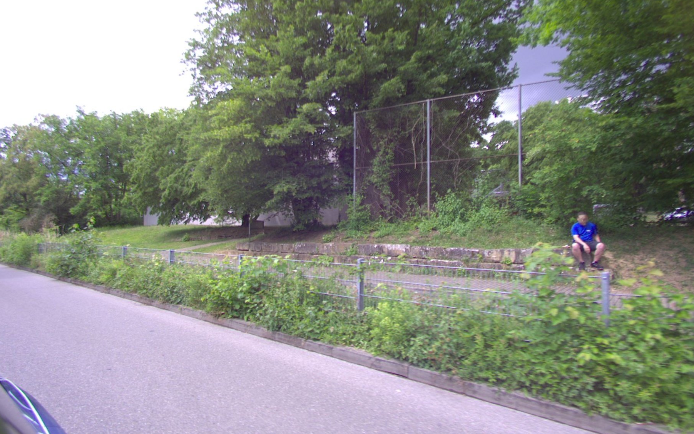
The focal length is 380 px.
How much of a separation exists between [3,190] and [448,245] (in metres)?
55.1

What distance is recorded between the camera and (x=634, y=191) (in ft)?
33.9

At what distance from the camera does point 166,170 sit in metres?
26.0

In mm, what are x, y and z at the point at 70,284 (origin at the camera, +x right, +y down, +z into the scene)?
(-7699, 1821, 10518)

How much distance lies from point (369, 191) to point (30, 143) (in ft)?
173

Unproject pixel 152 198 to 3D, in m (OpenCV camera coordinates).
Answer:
(-15.45, -1.46, 30.13)

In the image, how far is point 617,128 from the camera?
9249 millimetres

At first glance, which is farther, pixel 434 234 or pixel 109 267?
pixel 434 234

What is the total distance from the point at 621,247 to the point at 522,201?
2.87m

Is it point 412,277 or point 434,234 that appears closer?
point 412,277

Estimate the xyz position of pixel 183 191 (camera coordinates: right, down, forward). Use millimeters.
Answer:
(-10298, -1577, 23963)

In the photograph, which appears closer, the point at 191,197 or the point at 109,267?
the point at 109,267

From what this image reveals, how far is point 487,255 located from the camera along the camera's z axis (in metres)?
9.84

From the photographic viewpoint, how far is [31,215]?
53733mm

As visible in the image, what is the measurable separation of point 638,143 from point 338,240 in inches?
349

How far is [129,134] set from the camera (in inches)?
1846

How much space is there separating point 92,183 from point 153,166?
56.7 feet

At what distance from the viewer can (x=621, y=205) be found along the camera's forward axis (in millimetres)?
10185

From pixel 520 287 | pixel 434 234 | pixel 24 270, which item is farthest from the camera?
pixel 24 270

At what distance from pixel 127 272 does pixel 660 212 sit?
1347cm

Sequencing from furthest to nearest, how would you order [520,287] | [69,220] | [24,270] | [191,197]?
[69,220] → [191,197] → [24,270] → [520,287]

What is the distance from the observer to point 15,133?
48.9 metres

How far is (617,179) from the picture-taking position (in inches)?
363
